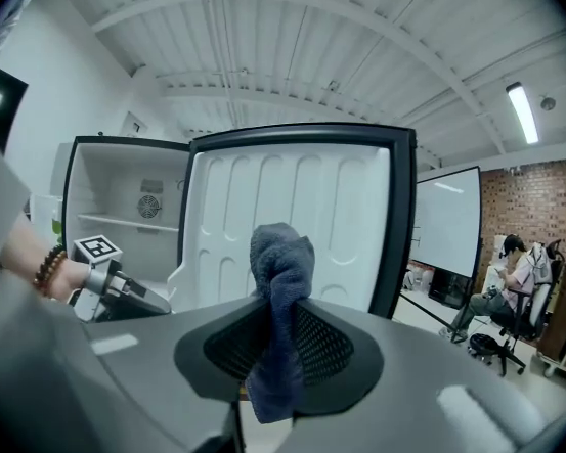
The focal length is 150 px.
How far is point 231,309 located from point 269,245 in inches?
1.89

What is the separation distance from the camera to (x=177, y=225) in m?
0.497

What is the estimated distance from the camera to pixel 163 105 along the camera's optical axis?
1791mm

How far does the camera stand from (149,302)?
0.611 ft

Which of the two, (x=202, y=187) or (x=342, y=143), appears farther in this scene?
(x=202, y=187)

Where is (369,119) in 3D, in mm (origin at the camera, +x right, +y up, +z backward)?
(1425, 1752, -2014)

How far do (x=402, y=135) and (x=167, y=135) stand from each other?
11.636ft

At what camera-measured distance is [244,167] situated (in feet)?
0.849

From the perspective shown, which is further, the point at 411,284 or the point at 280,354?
the point at 411,284

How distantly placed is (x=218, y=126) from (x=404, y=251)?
388.3 centimetres

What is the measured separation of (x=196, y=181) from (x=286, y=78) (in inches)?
88.95

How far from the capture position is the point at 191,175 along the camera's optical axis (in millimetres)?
271

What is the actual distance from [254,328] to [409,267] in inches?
146.52

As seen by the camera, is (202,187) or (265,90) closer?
(202,187)

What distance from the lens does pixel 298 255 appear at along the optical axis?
0.345 feet

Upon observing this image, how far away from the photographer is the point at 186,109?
7.440ft

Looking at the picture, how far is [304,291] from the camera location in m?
0.102

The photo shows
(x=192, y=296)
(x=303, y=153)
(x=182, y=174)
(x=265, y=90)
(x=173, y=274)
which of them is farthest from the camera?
(x=265, y=90)

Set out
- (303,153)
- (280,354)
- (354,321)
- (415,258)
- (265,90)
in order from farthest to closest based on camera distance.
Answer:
(265,90), (415,258), (303,153), (280,354), (354,321)

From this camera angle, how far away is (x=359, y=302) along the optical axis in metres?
0.198

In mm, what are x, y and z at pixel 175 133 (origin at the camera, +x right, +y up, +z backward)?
(-2254, 1933, -2547)

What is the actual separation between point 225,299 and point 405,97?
107.22 inches

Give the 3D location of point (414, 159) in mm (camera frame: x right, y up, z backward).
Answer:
(177, 90, -160)
